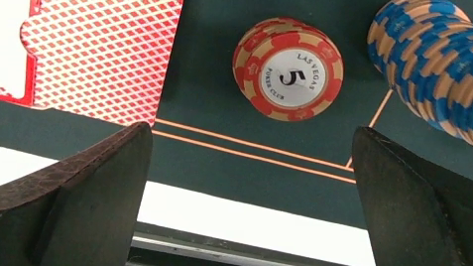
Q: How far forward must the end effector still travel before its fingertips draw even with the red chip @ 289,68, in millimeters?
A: 21 millimetres
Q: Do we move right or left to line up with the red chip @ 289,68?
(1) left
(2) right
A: (2) right
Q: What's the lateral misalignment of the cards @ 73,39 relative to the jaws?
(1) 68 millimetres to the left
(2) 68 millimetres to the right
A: (1) 68 millimetres to the left
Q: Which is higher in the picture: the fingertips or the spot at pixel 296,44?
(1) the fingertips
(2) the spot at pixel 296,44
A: (2) the spot at pixel 296,44
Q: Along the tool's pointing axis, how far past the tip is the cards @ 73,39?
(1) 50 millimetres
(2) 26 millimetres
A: (2) 26 millimetres
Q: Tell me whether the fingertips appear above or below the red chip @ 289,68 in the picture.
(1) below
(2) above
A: (1) below
